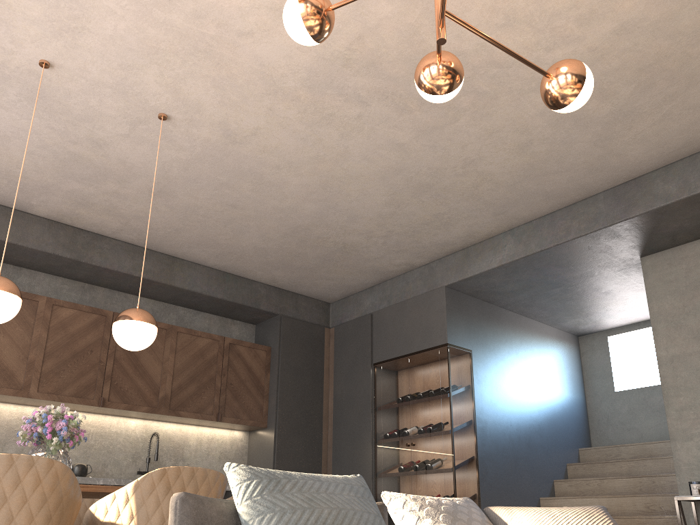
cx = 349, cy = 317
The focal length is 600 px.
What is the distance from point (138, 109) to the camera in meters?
3.76

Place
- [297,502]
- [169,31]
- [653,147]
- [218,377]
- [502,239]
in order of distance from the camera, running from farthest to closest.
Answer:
[218,377]
[502,239]
[653,147]
[169,31]
[297,502]

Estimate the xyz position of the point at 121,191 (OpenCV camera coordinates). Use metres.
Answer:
(-1.78, -0.98, 4.70)

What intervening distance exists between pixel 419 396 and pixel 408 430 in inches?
13.1

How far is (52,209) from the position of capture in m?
4.98

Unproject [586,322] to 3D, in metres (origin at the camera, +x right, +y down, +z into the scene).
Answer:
(2.62, 0.05, 6.67)

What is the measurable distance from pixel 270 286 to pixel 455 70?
4.46m

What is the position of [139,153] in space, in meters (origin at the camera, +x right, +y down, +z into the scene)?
(-1.47, -1.15, 4.21)

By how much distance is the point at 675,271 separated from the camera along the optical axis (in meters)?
4.83

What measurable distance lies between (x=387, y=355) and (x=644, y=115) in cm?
320

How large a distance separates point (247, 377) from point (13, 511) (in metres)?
4.15

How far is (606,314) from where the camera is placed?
253 inches

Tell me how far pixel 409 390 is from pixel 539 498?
162 centimetres

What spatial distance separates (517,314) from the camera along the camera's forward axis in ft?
21.0

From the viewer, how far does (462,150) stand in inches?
164

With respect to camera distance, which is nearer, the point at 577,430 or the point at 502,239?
the point at 502,239

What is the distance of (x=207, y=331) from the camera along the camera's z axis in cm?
642

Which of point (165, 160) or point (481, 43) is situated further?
point (165, 160)

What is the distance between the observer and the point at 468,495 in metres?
5.20

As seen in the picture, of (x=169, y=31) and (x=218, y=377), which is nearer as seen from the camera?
(x=169, y=31)

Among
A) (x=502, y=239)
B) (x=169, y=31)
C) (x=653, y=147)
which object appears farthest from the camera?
(x=502, y=239)

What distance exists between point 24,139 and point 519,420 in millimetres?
4840

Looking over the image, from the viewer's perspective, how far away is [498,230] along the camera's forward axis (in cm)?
527
